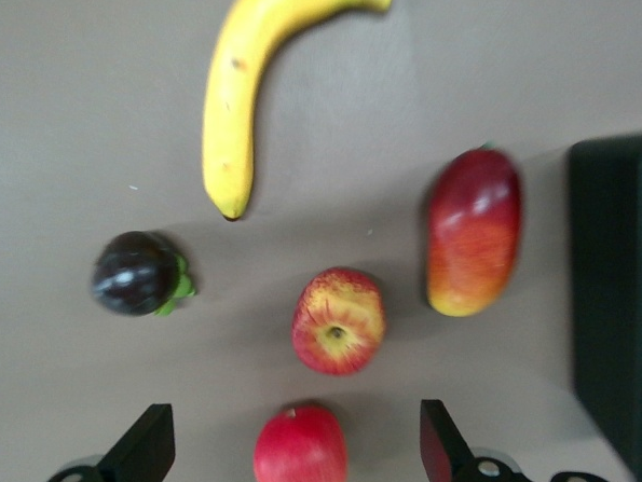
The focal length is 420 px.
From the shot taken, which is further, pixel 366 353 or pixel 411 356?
pixel 411 356

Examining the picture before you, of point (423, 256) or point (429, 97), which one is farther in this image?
point (423, 256)

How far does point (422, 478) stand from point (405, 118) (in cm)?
32.4

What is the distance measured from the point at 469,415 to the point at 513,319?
97 millimetres

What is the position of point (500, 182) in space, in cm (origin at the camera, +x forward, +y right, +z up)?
(26.2, 11.3, 3.7)

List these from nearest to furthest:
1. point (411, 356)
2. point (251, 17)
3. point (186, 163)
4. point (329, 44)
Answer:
point (251, 17), point (329, 44), point (186, 163), point (411, 356)

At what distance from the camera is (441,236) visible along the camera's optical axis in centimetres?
28.0

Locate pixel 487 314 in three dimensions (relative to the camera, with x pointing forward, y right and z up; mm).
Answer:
(341, 137, -61)

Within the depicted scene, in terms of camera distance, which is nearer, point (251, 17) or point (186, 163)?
point (251, 17)

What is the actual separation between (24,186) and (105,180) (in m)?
0.07

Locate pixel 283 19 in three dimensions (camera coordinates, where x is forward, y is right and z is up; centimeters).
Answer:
(26.7, -2.4, 14.0)

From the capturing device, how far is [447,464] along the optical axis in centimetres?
11.3

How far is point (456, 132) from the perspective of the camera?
12.05 inches

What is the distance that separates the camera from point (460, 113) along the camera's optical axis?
0.30m

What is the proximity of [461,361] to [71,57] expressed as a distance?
384 mm

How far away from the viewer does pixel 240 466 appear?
0.39 m

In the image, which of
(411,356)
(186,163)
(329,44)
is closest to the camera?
(329,44)

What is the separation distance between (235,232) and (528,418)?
303 mm

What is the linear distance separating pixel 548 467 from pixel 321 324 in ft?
0.91

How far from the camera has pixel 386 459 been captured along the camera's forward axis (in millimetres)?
379

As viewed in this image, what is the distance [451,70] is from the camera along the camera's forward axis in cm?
29.6

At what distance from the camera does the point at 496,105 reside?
300mm

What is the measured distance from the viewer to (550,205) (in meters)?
0.32
